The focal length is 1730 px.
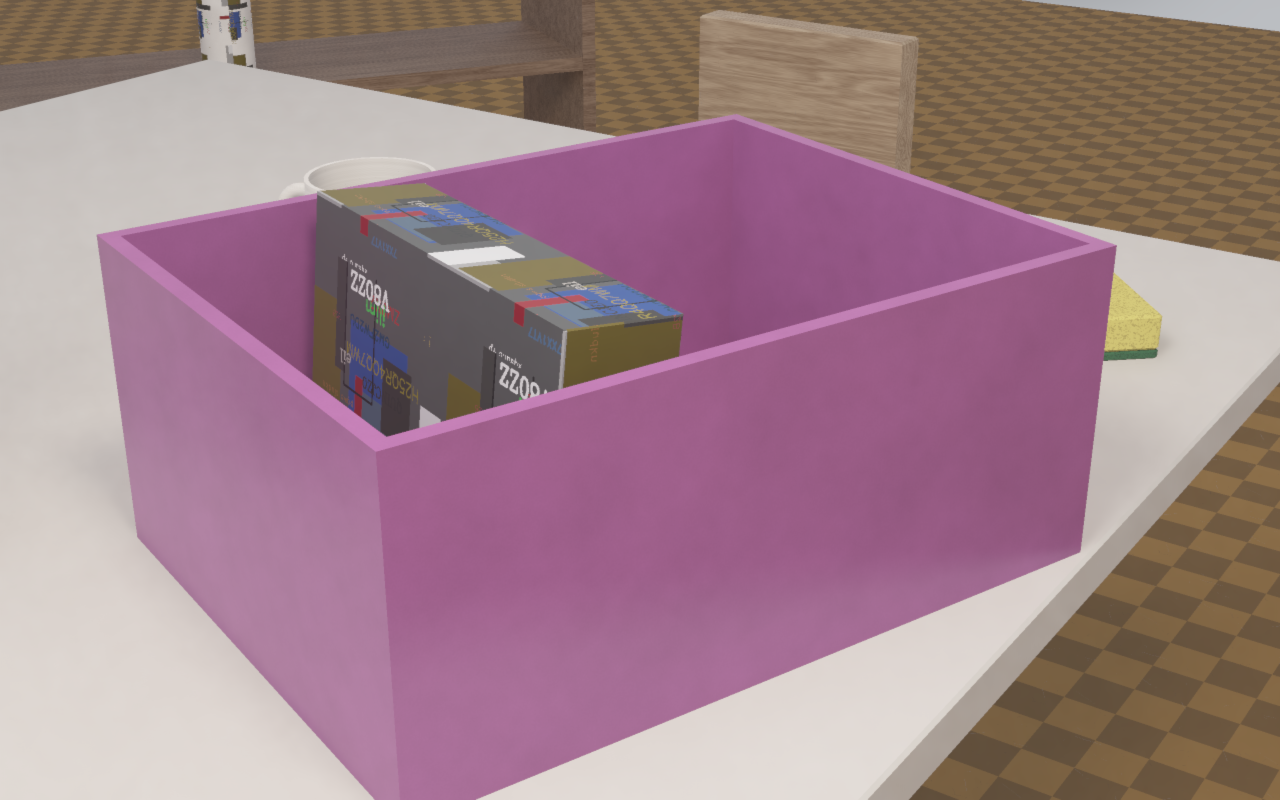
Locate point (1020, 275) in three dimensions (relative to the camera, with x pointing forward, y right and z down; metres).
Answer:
(0.807, 0.177, -0.058)

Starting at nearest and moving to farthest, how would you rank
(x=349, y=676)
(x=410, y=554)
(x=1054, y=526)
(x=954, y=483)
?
(x=410, y=554)
(x=349, y=676)
(x=954, y=483)
(x=1054, y=526)

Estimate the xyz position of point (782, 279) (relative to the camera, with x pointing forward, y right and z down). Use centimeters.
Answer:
(105.1, 8.6, -7.3)

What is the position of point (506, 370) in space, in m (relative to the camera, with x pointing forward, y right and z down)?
(0.756, -0.058, -0.013)

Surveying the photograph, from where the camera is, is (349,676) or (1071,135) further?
(1071,135)

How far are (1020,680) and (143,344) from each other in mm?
1376

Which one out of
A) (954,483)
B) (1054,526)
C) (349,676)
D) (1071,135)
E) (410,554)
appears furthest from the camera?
(1071,135)

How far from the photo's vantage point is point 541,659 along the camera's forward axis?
0.714 meters

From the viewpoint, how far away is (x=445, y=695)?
690mm

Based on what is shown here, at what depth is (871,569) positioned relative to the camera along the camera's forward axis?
81.6 cm

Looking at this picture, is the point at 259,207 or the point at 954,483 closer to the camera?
the point at 954,483

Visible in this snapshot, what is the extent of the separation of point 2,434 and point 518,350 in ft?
1.467

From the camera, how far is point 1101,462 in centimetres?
100.8

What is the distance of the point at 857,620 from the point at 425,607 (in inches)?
9.56

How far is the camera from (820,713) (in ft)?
2.546

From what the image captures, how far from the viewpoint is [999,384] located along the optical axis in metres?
0.825

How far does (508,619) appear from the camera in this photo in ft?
2.283

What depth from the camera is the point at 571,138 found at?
1.640m

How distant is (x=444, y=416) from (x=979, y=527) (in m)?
0.268

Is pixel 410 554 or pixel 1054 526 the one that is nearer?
pixel 410 554

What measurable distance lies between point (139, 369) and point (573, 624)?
27.7 cm

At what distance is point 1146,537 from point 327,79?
1.222 m

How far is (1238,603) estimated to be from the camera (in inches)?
84.20
